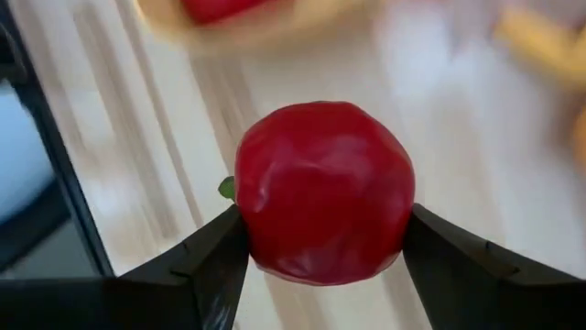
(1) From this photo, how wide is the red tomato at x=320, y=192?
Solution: 5.6 cm
